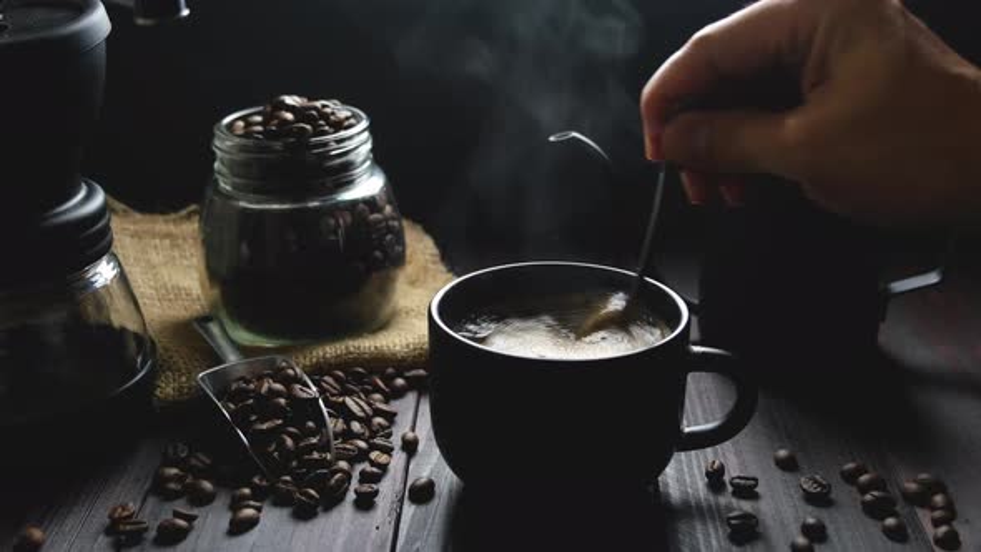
Give the true size of the black mug along its longest axis. (Unit: cm) Answer in JSON. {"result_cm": 11.3}
Depth of the black mug from the viewer (cm)? Answer in JSON. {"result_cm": 56.2}
